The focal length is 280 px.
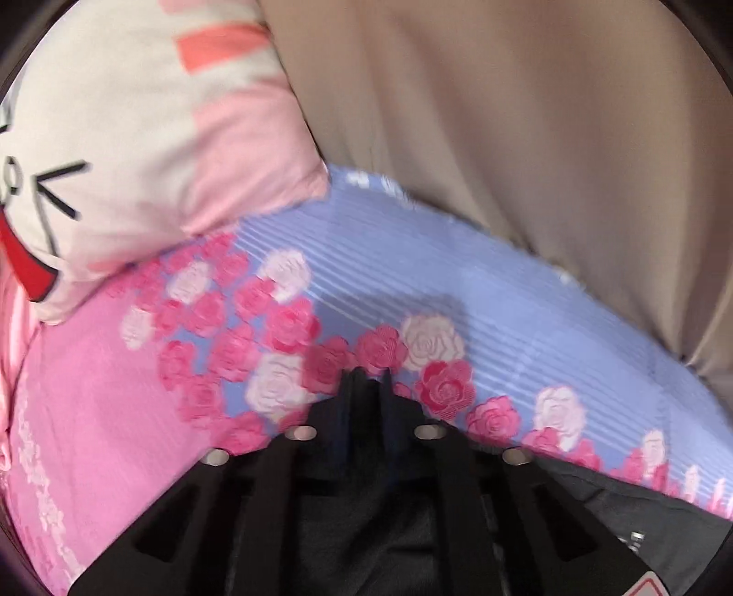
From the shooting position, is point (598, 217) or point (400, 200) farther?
point (400, 200)

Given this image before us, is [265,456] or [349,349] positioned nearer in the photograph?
[265,456]

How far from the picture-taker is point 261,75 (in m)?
0.142

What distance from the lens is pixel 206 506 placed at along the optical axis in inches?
1.80

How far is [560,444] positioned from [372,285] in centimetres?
15.4

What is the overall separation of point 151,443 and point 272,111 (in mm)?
239

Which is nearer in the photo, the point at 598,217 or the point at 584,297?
the point at 598,217

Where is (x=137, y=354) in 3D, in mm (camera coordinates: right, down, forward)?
(-164, 32, 149)

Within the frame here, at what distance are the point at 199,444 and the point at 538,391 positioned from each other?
0.642ft

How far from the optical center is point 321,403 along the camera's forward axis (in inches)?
3.76

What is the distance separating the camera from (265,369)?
149 mm

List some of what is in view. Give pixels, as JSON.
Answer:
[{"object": "pants", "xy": [642, 513]}]

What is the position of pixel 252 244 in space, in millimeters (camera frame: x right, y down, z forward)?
(-89, -50, 202)

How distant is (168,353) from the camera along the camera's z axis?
0.151m

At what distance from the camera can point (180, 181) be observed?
0.495 ft

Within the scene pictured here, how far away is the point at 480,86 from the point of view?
103 millimetres

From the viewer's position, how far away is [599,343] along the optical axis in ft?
0.502

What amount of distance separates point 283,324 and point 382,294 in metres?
0.064
